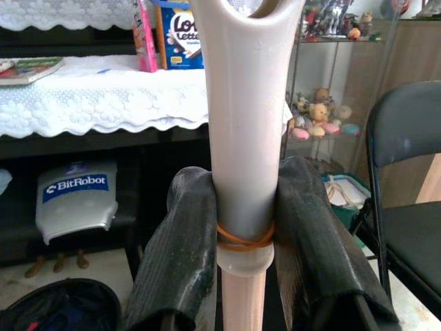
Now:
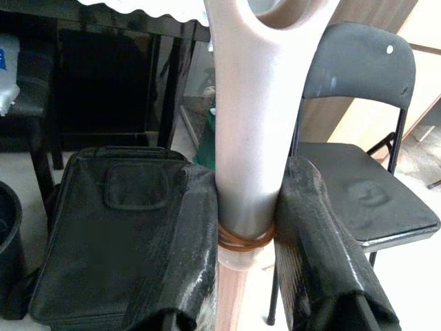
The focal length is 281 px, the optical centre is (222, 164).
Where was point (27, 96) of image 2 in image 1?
[124, 209]
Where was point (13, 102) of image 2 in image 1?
[114, 216]
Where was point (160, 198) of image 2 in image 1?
hidden
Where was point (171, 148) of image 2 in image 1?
hidden
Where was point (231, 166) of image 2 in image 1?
moved
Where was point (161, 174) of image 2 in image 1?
hidden
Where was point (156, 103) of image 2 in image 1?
hidden
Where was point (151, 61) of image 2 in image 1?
hidden
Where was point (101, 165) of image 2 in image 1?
hidden
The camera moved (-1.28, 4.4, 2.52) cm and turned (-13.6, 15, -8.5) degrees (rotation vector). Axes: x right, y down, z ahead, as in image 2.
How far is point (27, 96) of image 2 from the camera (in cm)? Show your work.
Same point in image 1: (124, 209)
Lens distortion: small
With the camera's turn undone = (124, 209) rotated by (13.6, -15, 8.5) degrees = (30, 120)
Shift in y = 120 - 96 = 24 px
Pixels from centre = 120 - 164 = -44 px
Depth = (focal length * move down - pixels from centre * move ahead) / shift = (281 * 4.4 - (-44) * 2.52) / 24 = (1236.4 - (-110.88)) / 24 = 1347.28 / 24 = 56.1 cm
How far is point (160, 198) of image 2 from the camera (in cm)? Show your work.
Same point in image 1: hidden, so can't triangulate
Depth ~ 77.4 cm
